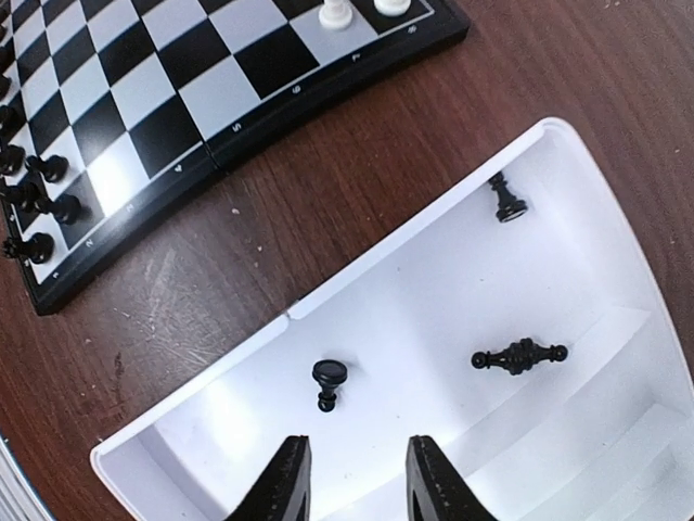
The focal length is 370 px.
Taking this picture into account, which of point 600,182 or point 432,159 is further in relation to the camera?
point 432,159

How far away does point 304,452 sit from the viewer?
0.283ft

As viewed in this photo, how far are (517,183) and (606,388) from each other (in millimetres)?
125

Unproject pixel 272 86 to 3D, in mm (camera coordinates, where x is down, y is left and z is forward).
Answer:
(-78, 36, 153)

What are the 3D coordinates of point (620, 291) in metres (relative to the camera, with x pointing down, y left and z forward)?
(0.017, -0.134, 0.150)

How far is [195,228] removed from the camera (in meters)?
0.170

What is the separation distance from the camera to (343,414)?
166 millimetres

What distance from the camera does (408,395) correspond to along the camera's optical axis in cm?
16.6

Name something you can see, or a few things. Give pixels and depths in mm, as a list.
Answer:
- black pawn (329, 382): 153 mm
- white tray (607, 282): 158 mm

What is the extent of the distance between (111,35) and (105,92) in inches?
1.57

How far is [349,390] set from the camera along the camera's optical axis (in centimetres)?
16.6

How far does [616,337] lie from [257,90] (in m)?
0.204

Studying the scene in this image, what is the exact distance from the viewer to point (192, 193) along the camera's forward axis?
16.3cm

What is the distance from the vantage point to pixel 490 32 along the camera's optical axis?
16.7 cm

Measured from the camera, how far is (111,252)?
15.7 centimetres

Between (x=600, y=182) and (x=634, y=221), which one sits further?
(x=634, y=221)

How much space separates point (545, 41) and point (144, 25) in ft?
0.745
